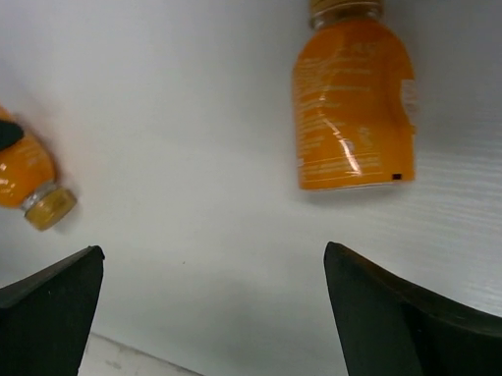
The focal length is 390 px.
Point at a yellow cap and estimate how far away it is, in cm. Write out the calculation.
Location: (55, 205)
Edges: (32, 224), (71, 192)
Size in pixels = √((71 − 32)² + (224 − 192)²) = 50 px
Physical size ≈ 4.0 cm
Distance = focal length × physical size ÷ size in pixels = 390 × 4.0 ÷ 50 = 31.2 cm
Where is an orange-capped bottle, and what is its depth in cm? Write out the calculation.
Location: (355, 95)
Edges: (293, 82), (412, 74)
Size in pixels = √((412 − 293)² + (82 − 74)²) = 119 px
Physical size ≈ 6.1 cm
Distance = focal length × physical size ÷ size in pixels = 390 × 6.1 ÷ 119 = 20.0 cm
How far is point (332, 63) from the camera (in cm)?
19.3
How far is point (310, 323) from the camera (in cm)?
27.7
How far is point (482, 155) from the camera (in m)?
0.218
